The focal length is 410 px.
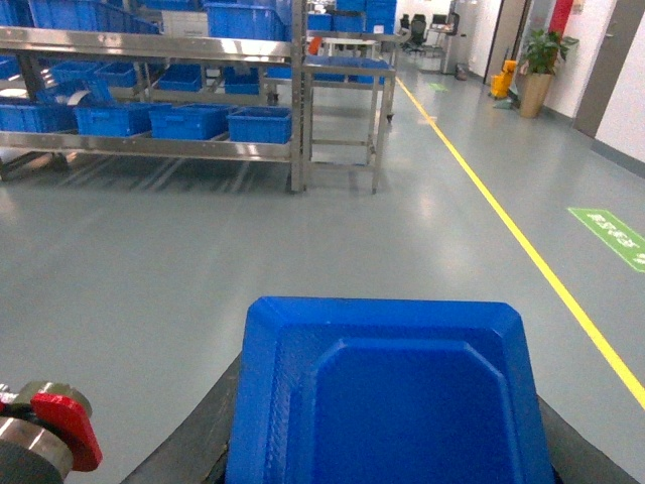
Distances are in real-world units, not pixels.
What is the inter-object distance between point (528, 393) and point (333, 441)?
33 millimetres

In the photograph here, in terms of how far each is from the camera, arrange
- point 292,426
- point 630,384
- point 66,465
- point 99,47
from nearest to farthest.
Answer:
point 292,426, point 66,465, point 630,384, point 99,47

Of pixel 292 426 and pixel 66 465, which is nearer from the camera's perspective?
pixel 292 426

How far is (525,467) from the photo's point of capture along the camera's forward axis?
0.060 metres

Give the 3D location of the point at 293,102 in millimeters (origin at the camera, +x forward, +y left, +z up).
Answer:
(2411, 223, 890)

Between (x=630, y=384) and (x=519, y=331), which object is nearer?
(x=519, y=331)

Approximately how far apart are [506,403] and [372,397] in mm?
20

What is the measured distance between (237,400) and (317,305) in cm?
1.9

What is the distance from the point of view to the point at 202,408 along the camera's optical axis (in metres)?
0.071

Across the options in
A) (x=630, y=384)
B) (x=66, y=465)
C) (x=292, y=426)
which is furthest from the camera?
(x=630, y=384)

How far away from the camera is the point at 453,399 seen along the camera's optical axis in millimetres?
63

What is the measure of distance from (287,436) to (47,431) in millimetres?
388

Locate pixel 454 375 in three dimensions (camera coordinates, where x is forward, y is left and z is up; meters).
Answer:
(0.064, -0.019, -0.019)

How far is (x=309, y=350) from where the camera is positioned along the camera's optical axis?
0.207 feet

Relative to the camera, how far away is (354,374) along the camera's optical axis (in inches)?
2.47

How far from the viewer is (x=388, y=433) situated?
0.204 feet

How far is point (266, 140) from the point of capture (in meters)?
2.439

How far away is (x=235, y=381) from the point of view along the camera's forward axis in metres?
0.072

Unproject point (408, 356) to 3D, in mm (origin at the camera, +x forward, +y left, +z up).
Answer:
(64, -12, -16)

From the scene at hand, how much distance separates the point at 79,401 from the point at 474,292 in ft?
5.710

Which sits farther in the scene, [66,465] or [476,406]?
[66,465]

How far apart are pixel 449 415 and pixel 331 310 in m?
0.024

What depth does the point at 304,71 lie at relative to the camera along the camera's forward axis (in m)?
2.359
